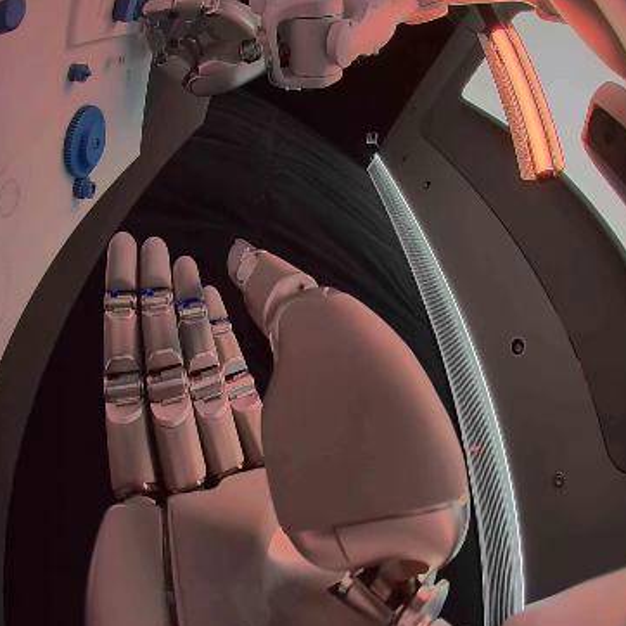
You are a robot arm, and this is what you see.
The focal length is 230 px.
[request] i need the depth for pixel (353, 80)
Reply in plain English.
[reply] The distance between the lens and pixel (353, 80) is 2.182 meters.
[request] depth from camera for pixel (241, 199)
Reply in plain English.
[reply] In camera coordinates, pixel (241, 199) has a depth of 0.902 meters.
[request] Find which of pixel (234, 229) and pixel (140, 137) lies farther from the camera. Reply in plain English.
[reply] Out of pixel (234, 229) and pixel (140, 137), the one further from the camera is pixel (234, 229).
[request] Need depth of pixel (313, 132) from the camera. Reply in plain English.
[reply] The distance between the camera and pixel (313, 132) comes out to 2.334 meters.
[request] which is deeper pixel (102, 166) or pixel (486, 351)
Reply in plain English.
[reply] Between pixel (486, 351) and pixel (102, 166), the one that lies farther from the camera is pixel (486, 351).
